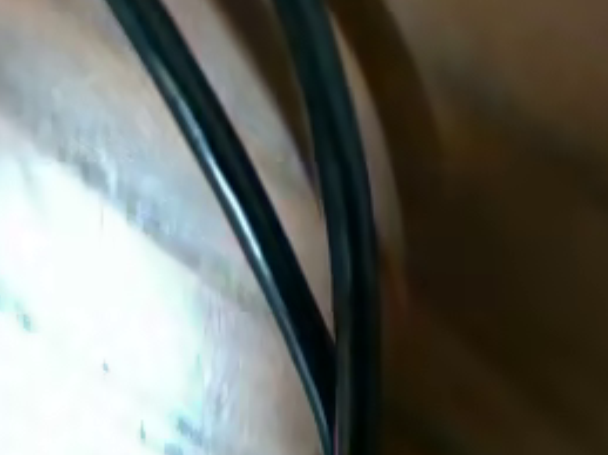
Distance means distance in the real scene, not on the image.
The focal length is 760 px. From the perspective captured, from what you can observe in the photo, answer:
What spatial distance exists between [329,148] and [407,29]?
14 mm

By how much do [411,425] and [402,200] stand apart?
28 millimetres

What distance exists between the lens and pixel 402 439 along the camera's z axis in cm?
9.1

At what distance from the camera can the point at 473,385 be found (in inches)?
3.47

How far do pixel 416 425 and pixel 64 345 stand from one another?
0.142 ft

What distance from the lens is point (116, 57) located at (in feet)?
0.271

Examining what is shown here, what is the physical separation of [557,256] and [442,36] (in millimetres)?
27

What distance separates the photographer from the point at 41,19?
3.24 inches

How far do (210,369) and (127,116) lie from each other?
31mm

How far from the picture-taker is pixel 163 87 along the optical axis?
8.1cm

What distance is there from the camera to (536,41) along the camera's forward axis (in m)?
0.077

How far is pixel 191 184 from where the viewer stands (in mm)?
86

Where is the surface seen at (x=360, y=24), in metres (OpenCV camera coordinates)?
(0.006, -0.021, 0.079)

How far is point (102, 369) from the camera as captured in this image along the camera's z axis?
92 millimetres

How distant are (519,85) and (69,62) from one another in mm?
47

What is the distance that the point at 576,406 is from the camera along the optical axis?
0.287ft

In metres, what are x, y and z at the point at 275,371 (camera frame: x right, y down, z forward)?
(-0.003, 0.017, 0.090)

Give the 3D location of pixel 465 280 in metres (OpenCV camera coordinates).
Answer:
(0.018, 0.006, 0.085)
